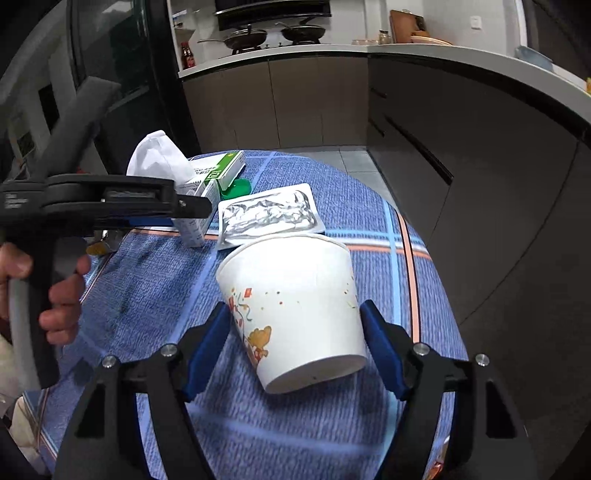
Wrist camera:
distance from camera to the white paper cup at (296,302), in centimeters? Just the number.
9.6
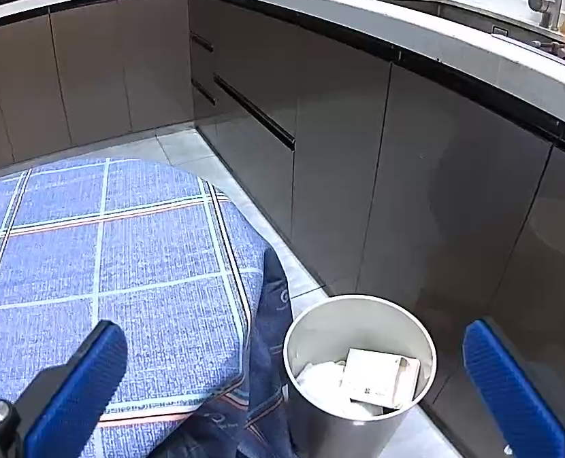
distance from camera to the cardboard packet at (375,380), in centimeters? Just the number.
55.7
